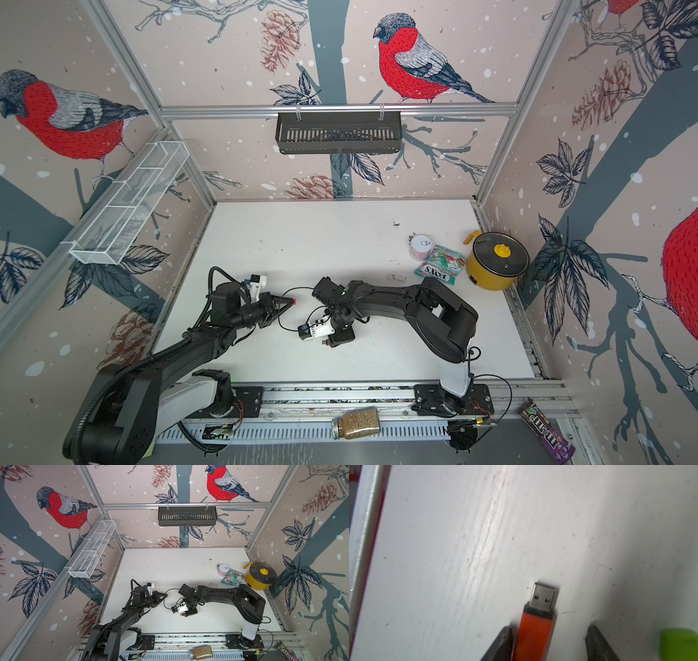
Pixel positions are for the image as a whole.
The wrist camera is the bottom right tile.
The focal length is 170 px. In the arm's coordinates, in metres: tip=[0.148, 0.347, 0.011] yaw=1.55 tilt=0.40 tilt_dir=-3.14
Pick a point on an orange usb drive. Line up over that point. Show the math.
Orange usb drive: at (533, 646)
Going straight down, the gripper lands at: (549, 635)
Offset right in the image ~ -0.009 m
Offset up in the image ~ -0.003 m
Image right, in the arm's axes = (cos(yaw), sin(yaw)) = (cos(1.55), sin(1.55)) = (0.021, 1.000)
Image up, in the arm's axes = (-sin(yaw), cos(yaw)) = (-1.000, 0.021)
Move = offset right * image right + offset up * image up = -0.009 * (0.021, 1.000) + (-0.003) * (-1.000, 0.021) = (0.003, -0.009) m
New position = tip + move = (0.148, 0.347) + (0.003, -0.009) = (0.151, 0.338) m
Distance to move = sqrt(0.003**2 + (-0.009)**2) = 0.009 m
Lined up already (within 0.02 m)? 0.009 < 0.02, so yes
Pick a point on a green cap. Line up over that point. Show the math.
Green cap: at (680, 648)
Going straight down, the gripper lands at: (549, 635)
Offset right in the image ~ 0.069 m
Offset up in the image ~ -0.002 m
Image right, in the arm's axes = (cos(yaw), sin(yaw)) = (cos(1.55), sin(1.55)) = (0.021, 1.000)
Image up, in the arm's axes = (-sin(yaw), cos(yaw)) = (-1.000, 0.021)
Move = offset right * image right + offset up * image up = 0.069 * (0.021, 1.000) + (-0.002) * (-1.000, 0.021) = (0.003, 0.069) m
New position = tip + move = (0.148, 0.347) + (0.003, 0.069) = (0.151, 0.416) m
Distance to move = sqrt(0.003**2 + 0.069**2) = 0.069 m
Lined up already (within 0.02 m)? 0.069 >= 0.02, so no
